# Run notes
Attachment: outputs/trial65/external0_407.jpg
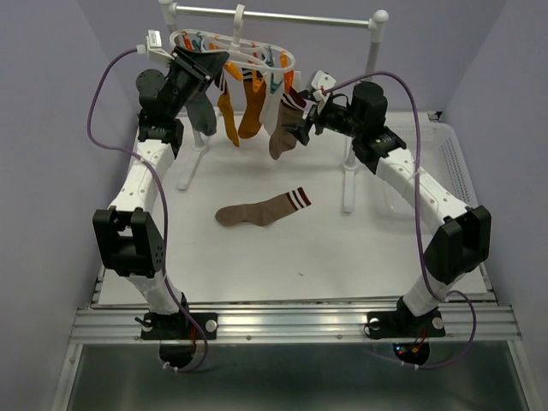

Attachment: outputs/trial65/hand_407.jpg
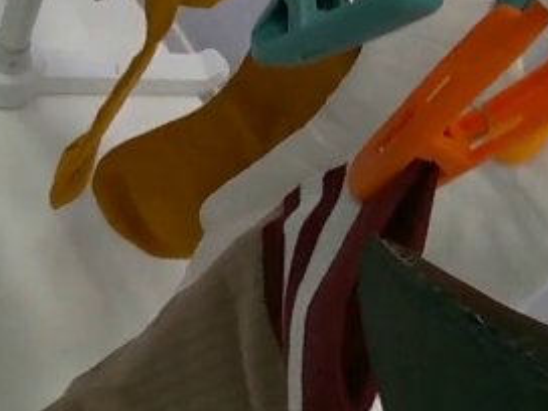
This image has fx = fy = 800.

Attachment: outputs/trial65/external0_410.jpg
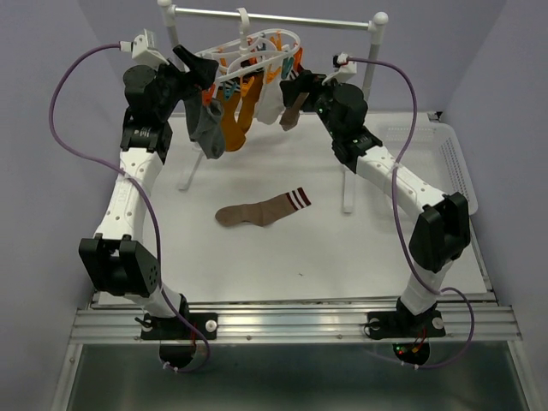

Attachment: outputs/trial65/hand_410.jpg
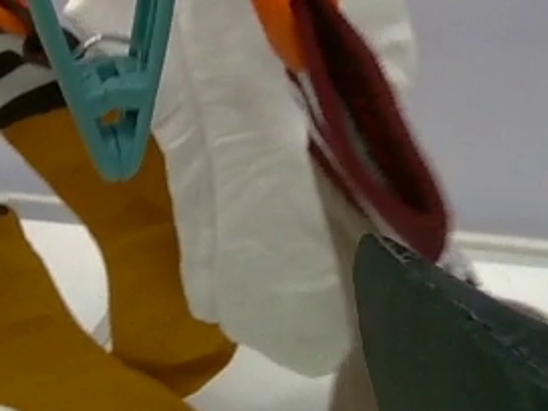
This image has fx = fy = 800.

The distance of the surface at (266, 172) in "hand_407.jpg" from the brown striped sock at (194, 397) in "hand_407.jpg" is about 0.104 metres.
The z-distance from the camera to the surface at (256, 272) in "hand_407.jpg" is 0.225 metres.
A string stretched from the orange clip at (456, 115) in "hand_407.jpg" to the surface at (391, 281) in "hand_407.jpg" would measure 0.066 metres.
